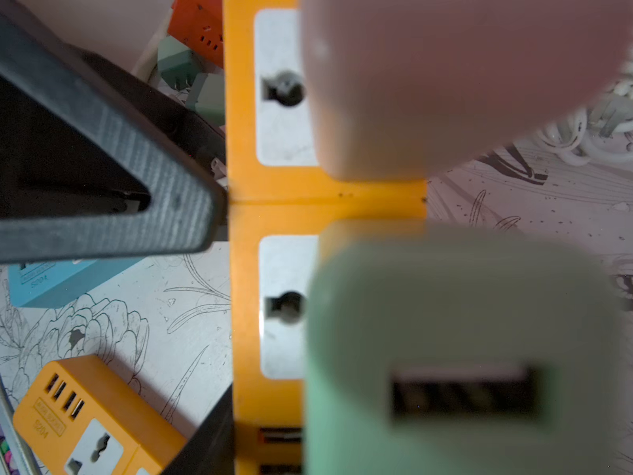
Figure out the depth difference between the spot at <59, 292> and the closer spot at <245, 185>
In metres, please. Round it. Answer: Behind the spot at <245, 185>, at a greater camera distance, sits the spot at <59, 292>, by 0.18 meters.
Are the camera and the spot at <161, 399> more than 0.094 meters apart? Answer: yep
So is the spot at <38, 336> further from the camera than 0.6 meters, would you say? Answer: nope
Say how far the spot at <38, 336> is from the spot at <161, 399>. In metres, please. Round it. Answer: Between the spot at <38, 336> and the spot at <161, 399>, the distance is 0.14 meters.
What is the distance between the camera and the spot at <316, 228> in metres? Round it. Answer: The distance between the lens and the spot at <316, 228> is 0.06 meters.
